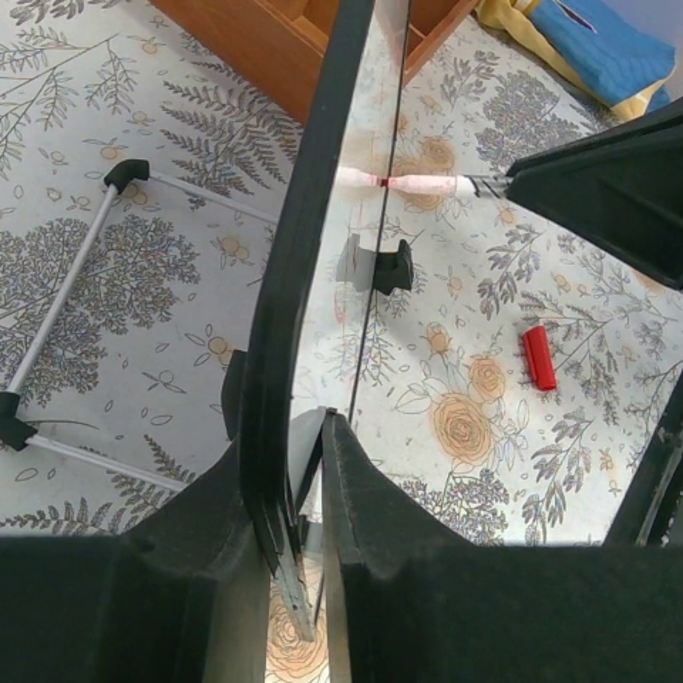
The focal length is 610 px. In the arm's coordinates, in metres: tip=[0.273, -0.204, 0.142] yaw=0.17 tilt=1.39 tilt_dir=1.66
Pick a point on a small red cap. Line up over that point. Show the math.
Small red cap: at (537, 349)
Going straight down, the gripper lands at: (179, 531)
Offset right in the picture ≈ 0.212 m
Offset up in the picture ≈ 0.128 m
Picture right, in the arm's axes = (cos(yaw), sin(yaw)) = (cos(0.17), sin(0.17)) = (0.986, 0.169)
Picture up, in the arm's axes = (-sin(yaw), cos(yaw)) = (-0.169, 0.986)
Move = offset right × picture right + offset up × picture up = 0.212 × (0.986, 0.169) + 0.128 × (-0.169, 0.986) = (0.187, 0.162) m
New position = tip + move = (0.273, -0.204) + (0.187, 0.162) = (0.460, -0.042) m
Distance to move = √(0.187² + 0.162²) = 0.247 m
Lined up already (within 0.02 m)? 0.247 ≥ 0.02, so no
